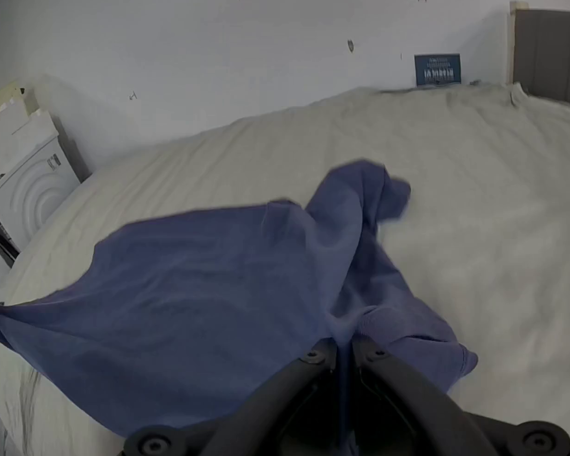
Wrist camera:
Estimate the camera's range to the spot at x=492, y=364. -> approximately 5.7 inches
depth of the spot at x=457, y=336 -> approximately 6.9 inches
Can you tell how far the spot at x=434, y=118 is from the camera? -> approximately 18.8 inches
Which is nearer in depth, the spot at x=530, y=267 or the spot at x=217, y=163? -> the spot at x=530, y=267
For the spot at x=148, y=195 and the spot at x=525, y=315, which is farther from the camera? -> the spot at x=148, y=195
